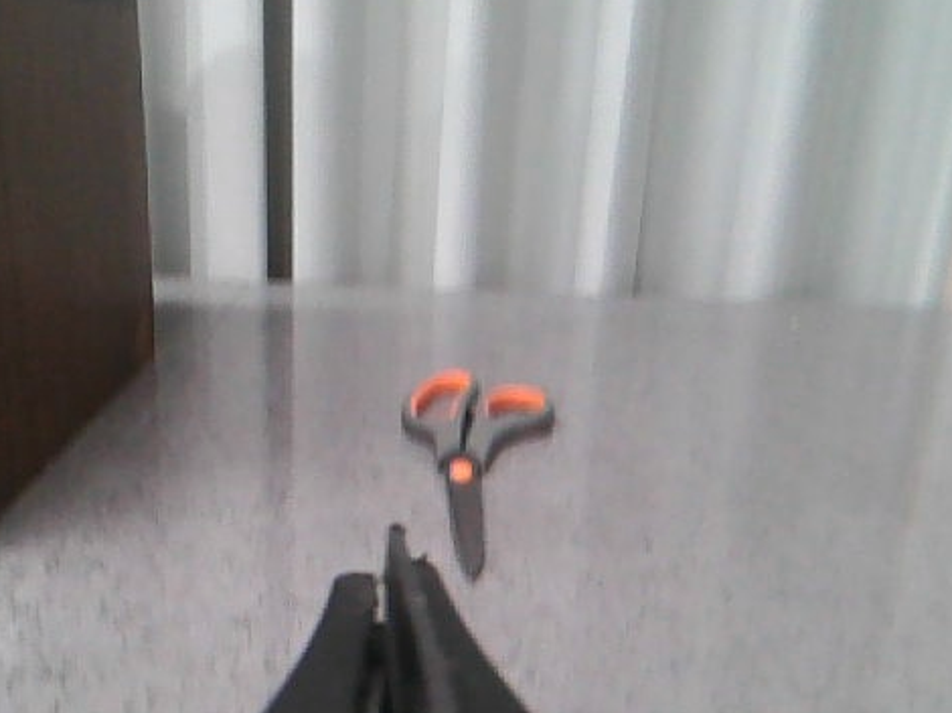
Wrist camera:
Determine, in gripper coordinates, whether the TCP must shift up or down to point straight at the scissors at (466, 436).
down

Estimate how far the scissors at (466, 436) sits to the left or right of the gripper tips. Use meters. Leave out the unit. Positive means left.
-0.041

